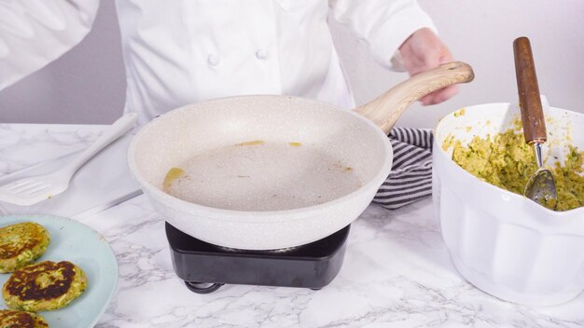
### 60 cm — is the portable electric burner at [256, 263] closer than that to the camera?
Nope.

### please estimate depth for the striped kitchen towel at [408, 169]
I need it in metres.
Roughly 1.023 m from the viewpoint.

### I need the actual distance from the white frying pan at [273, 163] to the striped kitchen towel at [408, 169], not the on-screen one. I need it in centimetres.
Approximately 17.0 cm.

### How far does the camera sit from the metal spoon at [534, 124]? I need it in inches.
It's roughly 35.0 in from the lens.

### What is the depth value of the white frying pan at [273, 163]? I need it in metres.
Approximately 0.959 m.

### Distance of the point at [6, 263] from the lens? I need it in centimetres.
Roughly 90.1 cm from the viewpoint.

